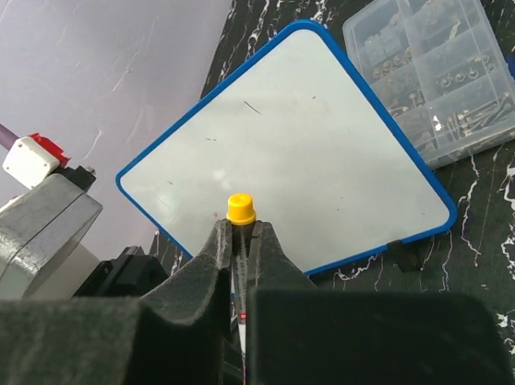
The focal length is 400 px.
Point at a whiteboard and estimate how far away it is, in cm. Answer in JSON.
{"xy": [291, 138], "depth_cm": 33.6}
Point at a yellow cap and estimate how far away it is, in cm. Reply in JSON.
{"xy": [240, 215], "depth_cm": 13.7}
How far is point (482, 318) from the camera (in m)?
0.03
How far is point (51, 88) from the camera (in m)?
0.64
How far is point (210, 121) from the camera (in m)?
0.35
